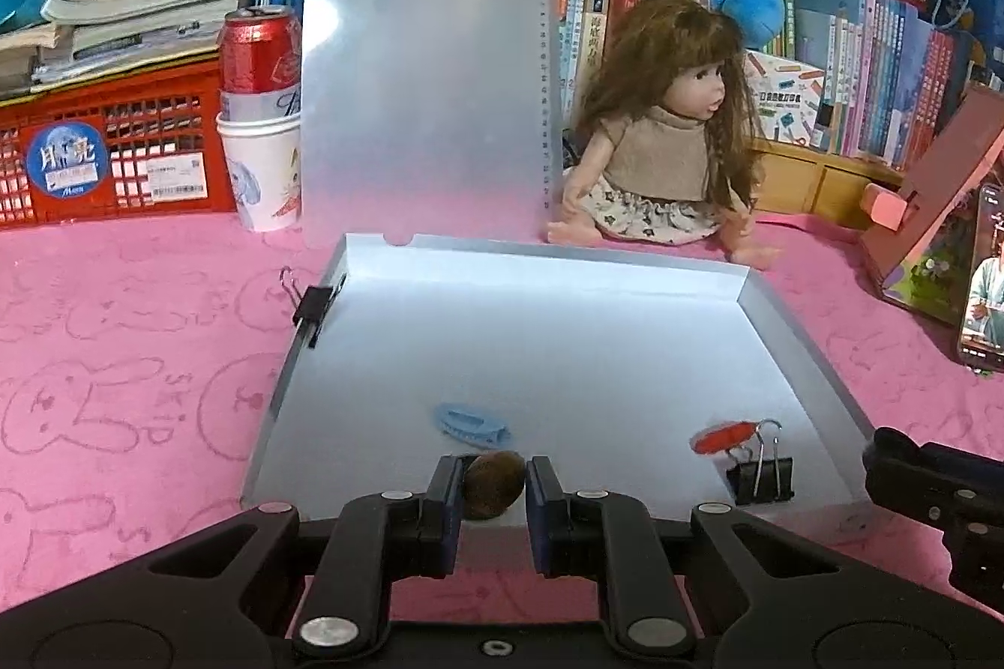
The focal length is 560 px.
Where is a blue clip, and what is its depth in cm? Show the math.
Pixel: (464, 422)
Opposite edges: (434, 410), (507, 441)
Size in the image = √((507 - 434)² + (441 - 410)²) = 79 px
Real size ≈ 3.9 cm
Depth = focal length · real size / size in the image = 560 · 3.9 / 79 = 27.6 cm
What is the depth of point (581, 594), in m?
0.21
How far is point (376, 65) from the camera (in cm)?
41.7
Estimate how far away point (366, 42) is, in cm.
40.9
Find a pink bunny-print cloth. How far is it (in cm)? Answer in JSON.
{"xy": [81, 419], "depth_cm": 24.3}
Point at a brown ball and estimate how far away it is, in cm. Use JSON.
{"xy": [493, 483], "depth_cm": 15.5}
